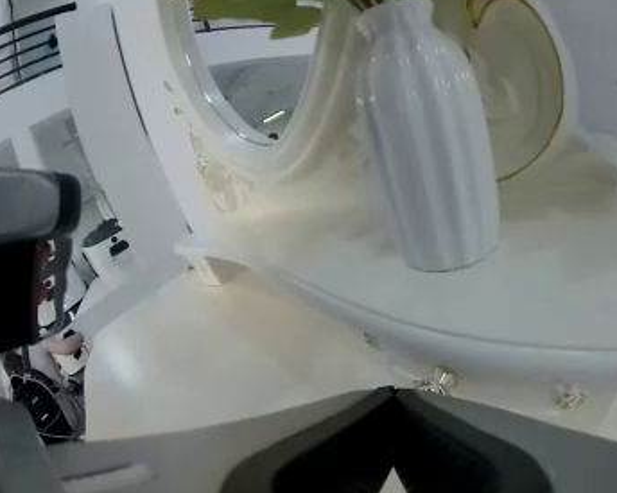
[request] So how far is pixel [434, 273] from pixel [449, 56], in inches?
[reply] 4.0
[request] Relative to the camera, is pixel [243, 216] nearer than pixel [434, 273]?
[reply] no
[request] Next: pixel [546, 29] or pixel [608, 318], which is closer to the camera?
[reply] pixel [608, 318]
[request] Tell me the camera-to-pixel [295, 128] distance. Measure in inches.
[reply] 11.7
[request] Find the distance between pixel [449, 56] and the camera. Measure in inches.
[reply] 3.6
